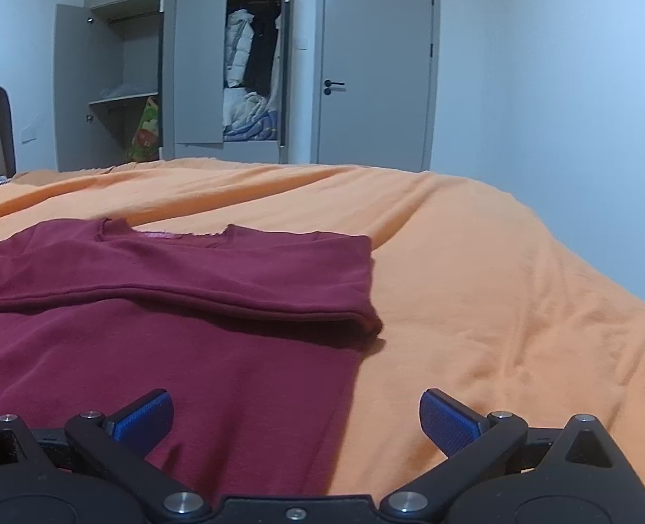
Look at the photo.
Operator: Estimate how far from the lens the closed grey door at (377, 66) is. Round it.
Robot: 264 centimeters
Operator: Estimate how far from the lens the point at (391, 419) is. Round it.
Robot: 20 centimeters
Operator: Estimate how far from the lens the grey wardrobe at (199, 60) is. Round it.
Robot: 255 centimeters
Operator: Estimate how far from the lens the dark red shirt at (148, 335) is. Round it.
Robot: 24 centimeters
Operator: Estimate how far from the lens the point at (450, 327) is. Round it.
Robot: 29 centimeters
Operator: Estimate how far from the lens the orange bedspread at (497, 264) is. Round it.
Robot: 40 centimeters
